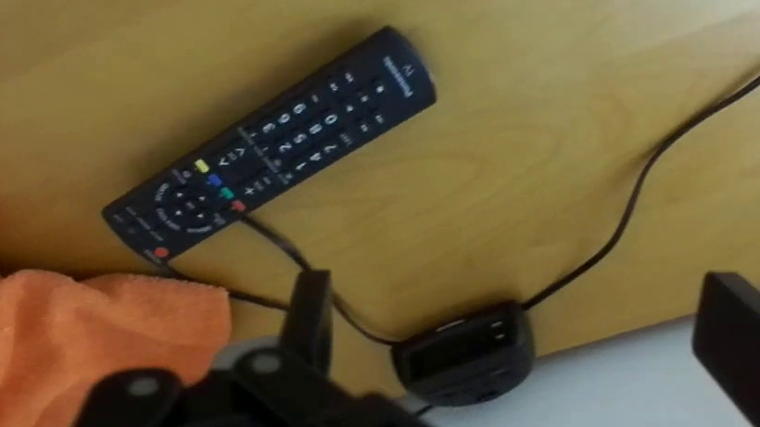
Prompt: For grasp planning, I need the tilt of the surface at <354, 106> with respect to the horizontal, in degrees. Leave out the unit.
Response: 1

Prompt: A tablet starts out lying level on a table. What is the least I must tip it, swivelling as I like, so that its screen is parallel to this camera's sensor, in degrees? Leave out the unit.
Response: 35

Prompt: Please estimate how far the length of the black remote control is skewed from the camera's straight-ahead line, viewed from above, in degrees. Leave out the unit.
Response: 57

